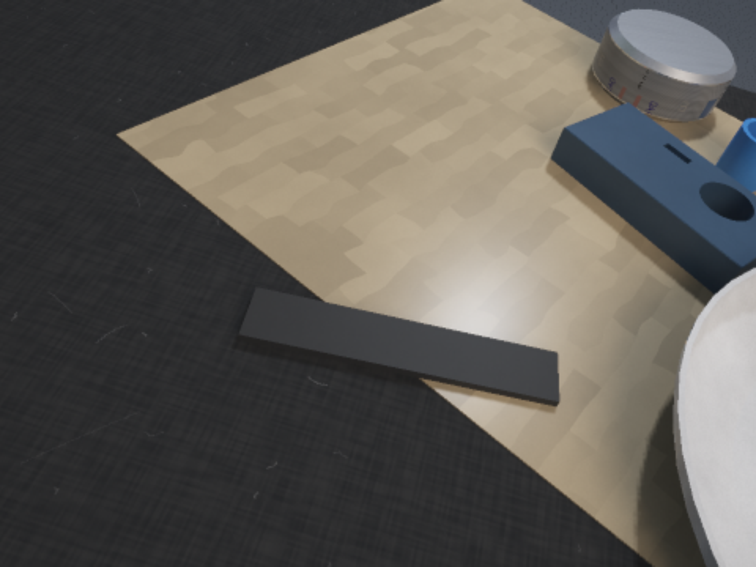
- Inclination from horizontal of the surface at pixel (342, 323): 0°
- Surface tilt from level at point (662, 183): 0°
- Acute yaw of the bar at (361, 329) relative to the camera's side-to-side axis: 9°
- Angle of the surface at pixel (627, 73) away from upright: 0°
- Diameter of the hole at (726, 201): 2.9 centimetres
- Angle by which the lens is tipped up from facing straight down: 42°
